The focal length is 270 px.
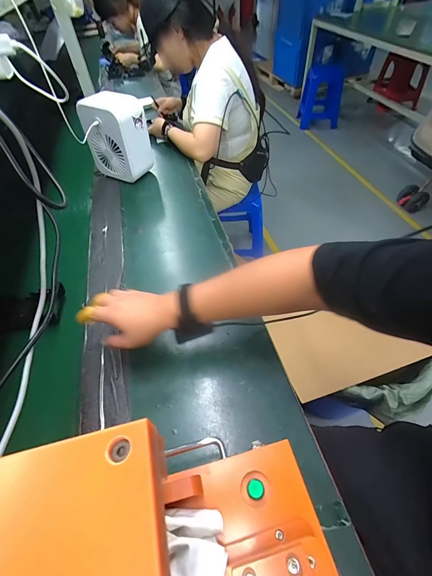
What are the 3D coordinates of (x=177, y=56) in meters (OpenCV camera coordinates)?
(-0.147, -0.877, 1.026)

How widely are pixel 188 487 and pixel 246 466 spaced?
6.5cm

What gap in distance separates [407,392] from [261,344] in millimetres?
499

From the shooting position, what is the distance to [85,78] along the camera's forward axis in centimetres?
113.4

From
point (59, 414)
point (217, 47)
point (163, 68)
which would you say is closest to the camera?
point (59, 414)

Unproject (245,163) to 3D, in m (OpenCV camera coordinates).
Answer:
(0.127, -0.543, 1.177)

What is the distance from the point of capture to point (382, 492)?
1.362 ft

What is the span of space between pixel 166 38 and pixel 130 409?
4.026ft

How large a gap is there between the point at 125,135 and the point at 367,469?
0.958 m

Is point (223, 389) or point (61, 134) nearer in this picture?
point (223, 389)

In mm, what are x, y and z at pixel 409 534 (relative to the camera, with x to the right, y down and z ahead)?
(272, 347, 380)

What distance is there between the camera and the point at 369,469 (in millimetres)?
435

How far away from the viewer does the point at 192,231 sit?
0.717 metres

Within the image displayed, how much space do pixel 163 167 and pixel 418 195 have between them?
82.04 inches

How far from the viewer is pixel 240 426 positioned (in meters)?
0.415

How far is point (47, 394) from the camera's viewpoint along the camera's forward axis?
0.581 m

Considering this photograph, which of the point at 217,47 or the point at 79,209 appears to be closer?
the point at 79,209

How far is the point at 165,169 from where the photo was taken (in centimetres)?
95.0

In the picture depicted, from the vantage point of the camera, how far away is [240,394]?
44.5 centimetres

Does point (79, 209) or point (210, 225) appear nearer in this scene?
point (210, 225)

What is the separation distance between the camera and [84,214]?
82.1 cm

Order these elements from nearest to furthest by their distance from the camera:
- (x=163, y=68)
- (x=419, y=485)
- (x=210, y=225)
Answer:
(x=419, y=485), (x=210, y=225), (x=163, y=68)

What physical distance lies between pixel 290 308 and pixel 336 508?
264 millimetres
